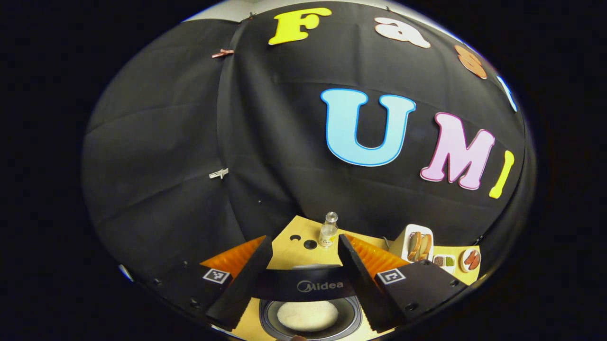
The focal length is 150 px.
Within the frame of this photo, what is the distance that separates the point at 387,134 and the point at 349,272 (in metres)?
0.479

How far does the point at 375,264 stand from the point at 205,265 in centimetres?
12.9

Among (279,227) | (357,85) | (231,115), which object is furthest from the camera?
(279,227)

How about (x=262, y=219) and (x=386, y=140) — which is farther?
(x=262, y=219)

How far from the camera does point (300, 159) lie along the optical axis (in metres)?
0.581

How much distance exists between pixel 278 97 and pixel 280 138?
0.617 ft

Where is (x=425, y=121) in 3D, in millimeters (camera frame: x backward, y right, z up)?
(-356, 398, 197)

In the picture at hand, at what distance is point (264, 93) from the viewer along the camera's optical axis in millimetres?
504

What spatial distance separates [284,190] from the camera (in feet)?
2.257

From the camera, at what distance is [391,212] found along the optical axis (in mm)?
541

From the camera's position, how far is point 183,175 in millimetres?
517

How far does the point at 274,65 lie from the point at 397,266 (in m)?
0.709

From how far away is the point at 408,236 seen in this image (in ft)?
1.268

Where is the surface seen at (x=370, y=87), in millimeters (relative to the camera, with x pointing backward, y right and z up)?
(-382, 212, 319)

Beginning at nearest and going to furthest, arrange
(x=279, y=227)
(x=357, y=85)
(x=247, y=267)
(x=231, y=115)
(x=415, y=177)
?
(x=247, y=267) → (x=357, y=85) → (x=415, y=177) → (x=231, y=115) → (x=279, y=227)

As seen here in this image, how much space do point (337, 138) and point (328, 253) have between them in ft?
1.642

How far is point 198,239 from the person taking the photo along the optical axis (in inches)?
24.16

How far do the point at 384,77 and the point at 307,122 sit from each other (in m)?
0.340

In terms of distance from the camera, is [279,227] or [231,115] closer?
[231,115]

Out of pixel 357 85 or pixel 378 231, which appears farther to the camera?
pixel 378 231

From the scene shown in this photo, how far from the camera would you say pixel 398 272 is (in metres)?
0.062

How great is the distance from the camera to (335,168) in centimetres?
56.3

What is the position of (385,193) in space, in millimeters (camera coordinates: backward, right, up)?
(-523, 311, -87)
